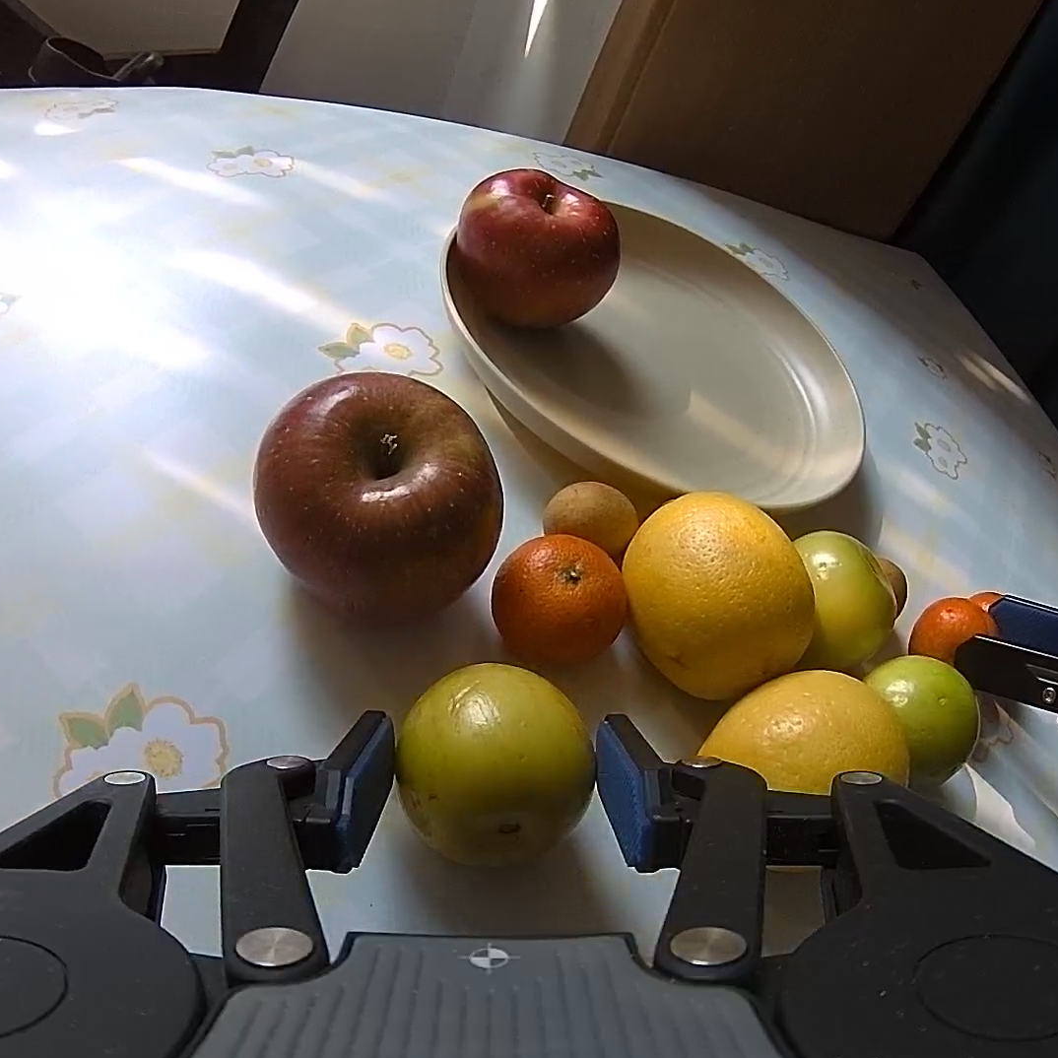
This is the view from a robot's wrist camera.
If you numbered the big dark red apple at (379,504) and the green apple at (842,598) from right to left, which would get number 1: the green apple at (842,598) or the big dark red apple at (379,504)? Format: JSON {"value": "the green apple"}
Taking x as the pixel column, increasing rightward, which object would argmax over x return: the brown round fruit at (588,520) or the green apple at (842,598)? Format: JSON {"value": "the green apple"}
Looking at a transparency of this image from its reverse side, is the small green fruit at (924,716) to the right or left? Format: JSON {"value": "left"}
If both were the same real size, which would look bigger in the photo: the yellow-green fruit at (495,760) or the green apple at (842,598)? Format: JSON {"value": "the yellow-green fruit"}
